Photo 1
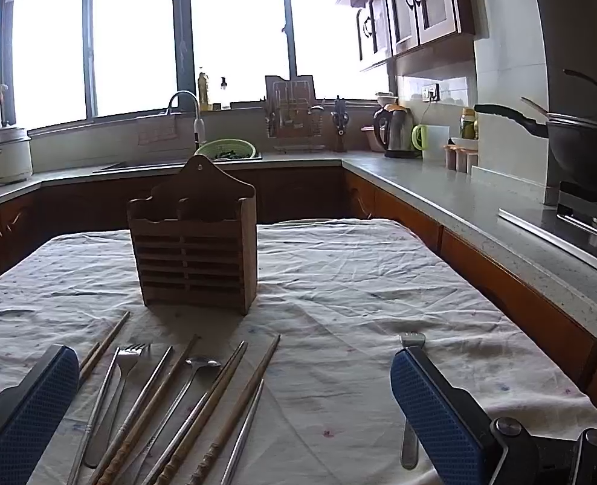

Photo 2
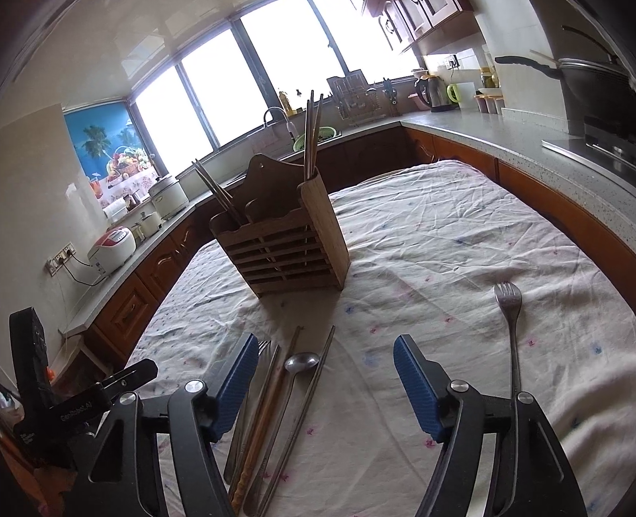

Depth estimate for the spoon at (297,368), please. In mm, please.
229 mm
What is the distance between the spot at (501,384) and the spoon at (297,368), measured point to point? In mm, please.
190 mm
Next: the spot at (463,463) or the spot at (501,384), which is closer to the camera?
the spot at (463,463)
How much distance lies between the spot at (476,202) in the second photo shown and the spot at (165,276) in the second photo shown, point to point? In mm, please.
1415 mm
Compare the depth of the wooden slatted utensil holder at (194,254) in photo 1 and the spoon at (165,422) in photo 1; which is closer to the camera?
the spoon
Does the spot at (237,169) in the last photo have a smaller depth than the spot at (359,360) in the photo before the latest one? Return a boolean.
false
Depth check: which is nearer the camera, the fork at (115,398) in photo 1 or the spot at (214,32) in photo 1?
the fork at (115,398) in photo 1
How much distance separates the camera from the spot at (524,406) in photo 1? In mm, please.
260 mm
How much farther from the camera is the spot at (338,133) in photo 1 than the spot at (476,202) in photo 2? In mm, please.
1574 mm
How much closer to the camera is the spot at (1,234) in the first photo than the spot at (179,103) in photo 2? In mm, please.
614 mm
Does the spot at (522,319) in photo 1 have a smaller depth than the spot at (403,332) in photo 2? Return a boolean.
false
